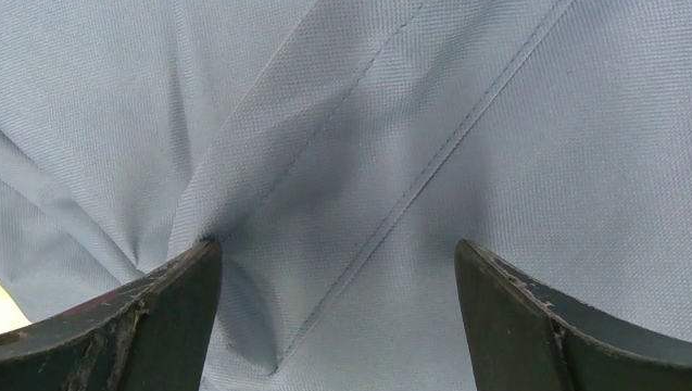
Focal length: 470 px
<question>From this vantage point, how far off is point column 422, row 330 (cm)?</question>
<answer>15.7cm</answer>
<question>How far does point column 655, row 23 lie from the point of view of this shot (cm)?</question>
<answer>12.8cm</answer>
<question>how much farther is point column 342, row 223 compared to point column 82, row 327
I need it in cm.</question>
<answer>7.5cm</answer>
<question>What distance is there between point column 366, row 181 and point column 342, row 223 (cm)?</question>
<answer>1.6cm</answer>
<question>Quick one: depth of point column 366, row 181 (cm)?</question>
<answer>15.0cm</answer>
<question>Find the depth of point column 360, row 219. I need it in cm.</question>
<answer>15.3cm</answer>
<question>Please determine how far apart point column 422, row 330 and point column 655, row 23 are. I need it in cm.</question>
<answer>11.5cm</answer>
